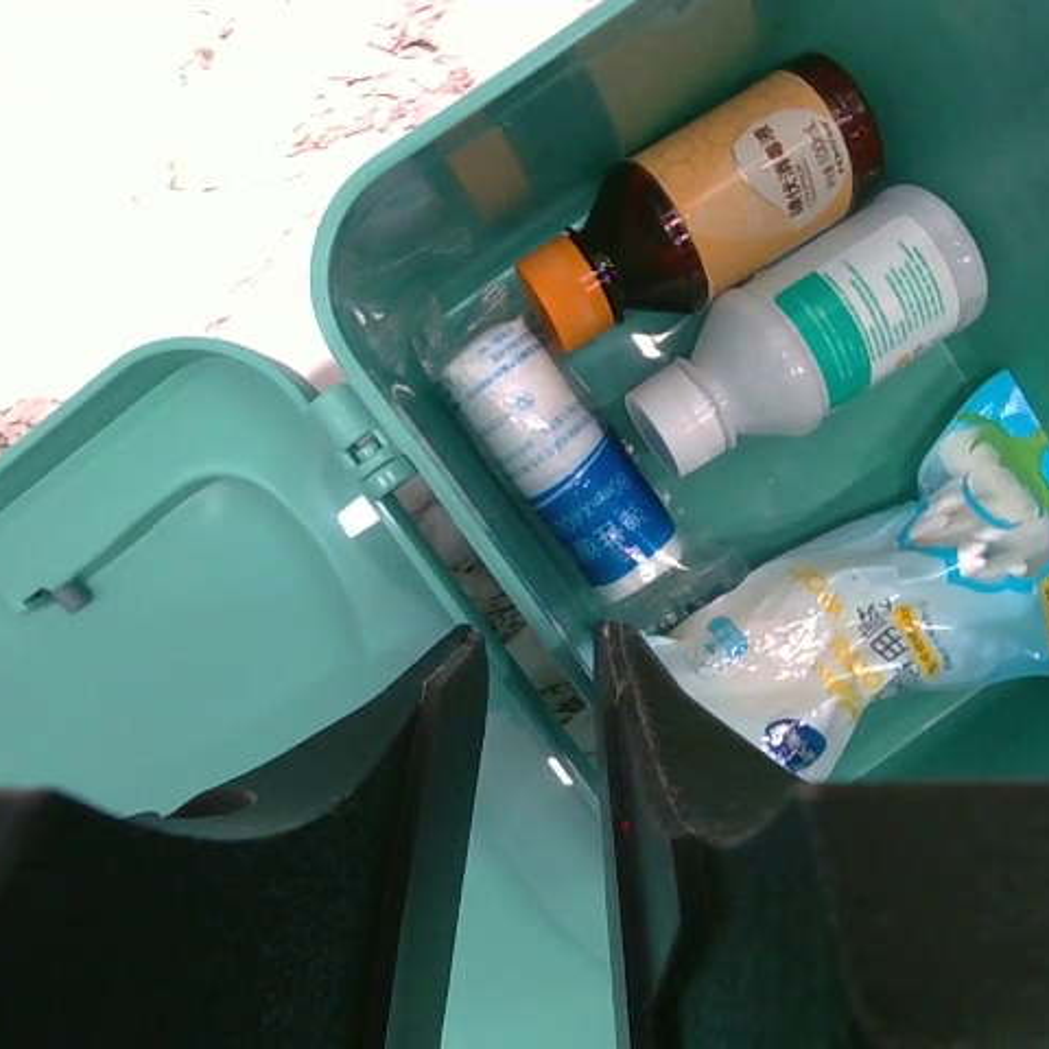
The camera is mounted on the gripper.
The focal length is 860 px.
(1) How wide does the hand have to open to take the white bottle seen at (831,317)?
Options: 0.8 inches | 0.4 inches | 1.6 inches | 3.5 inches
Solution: 1.6 inches
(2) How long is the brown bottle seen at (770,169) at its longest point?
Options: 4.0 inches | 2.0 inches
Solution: 4.0 inches
